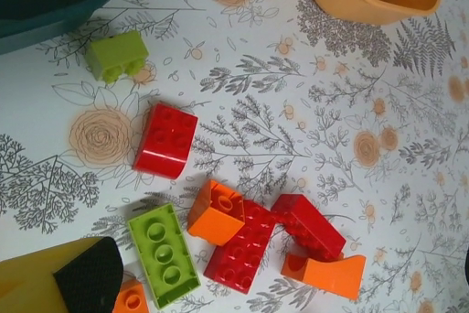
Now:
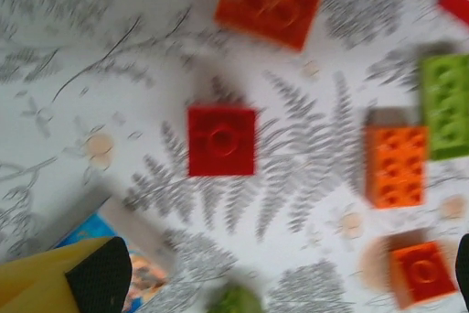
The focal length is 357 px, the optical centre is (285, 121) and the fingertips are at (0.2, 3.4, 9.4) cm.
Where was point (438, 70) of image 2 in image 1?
[145, 224]
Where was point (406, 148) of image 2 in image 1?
[124, 311]
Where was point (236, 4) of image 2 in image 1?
out of view
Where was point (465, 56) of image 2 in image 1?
[167, 205]
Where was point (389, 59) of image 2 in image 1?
[98, 228]
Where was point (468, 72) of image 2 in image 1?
[174, 218]
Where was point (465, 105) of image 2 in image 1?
[181, 245]
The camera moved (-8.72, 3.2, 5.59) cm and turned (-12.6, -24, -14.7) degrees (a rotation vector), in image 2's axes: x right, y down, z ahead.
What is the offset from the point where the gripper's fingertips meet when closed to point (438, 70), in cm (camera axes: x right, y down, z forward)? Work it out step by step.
Same point in image 1: (145, 224)
Lens distortion: small
Corrected for the turn = (145, 224) rotated by (12.6, 24, 14.7) degrees = (292, 122)
Shift in x = 292 - 438 = -146 px
Pixels from centre = 292 - 285 = 7 px
Depth = (focal length · move right - pixels from centre · move ahead) / shift = (357 · (-8.72) - 7 · 5.59) / (-146) = (-3113.04 - 39.13) / (-146) = -3152.17 / (-146) = 21.6 cm
Right of the camera = (x - centre x) · depth / focal length = (438 - 285) · 21.6 / 357 = 9.3 cm
Down from the camera = (y - centre y) · depth / focal length = (70 - 121) · 21.6 / 357 = -3.1 cm
From the fingertips = (right, down, depth) - fingertips = (9.3, -3.1, 21.6) - (0.2, 3.4, 9.4) = (9.1, -6.5, 12.2) cm
Between the fingers? no
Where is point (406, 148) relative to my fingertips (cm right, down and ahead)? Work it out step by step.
Same point in image 1: (124, 311)
Lens distortion: small
Corrected for the turn = (124, 311) rotated by (12.6, 24, 14.7) degrees = (262, 185)
Shift in x = 262 - 406 = -144 px
Pixels from centre = 262 - 285 = -23 px
Depth = (focal length · move right - pixels from centre · move ahead) / shift = (357 · (-8.72) - (-23) · 5.59) / (-144) = (-3113.04 - (-128.57)) / (-144) = -2984.47 / (-144) = 20.7 cm
Right of the camera = (x - centre x) · depth / focal length = (406 - 285) · 20.7 / 357 = 7.0 cm
Down from the camera = (y - centre y) · depth / focal length = (148 - 121) · 20.7 / 357 = 1.6 cm
From the fingertips = (right, down, depth) - fingertips = (7.0, 1.6, 20.7) - (0.2, 3.4, 9.4) = (6.8, -1.8, 11.3) cm
Between the fingers? no
